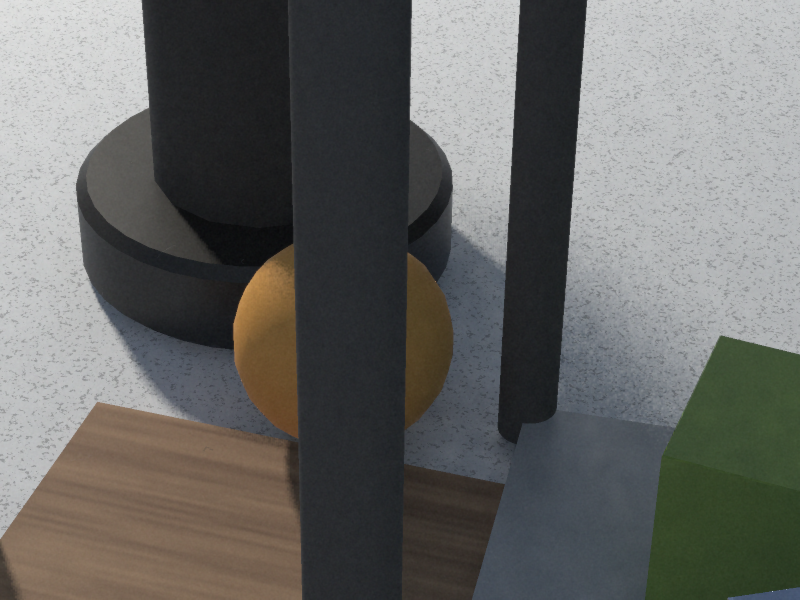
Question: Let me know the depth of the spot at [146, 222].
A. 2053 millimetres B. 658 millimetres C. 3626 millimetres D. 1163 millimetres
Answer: B.

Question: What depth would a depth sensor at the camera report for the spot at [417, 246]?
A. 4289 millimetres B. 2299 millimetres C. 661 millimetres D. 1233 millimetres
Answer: C.

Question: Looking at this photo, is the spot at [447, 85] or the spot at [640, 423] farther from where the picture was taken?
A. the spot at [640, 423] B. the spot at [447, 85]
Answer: B.

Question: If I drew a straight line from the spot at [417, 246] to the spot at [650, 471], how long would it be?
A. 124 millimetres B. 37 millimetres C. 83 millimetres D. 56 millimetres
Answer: A.

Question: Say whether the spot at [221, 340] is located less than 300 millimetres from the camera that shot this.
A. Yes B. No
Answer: B.

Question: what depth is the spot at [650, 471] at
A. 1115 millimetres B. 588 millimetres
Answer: B.

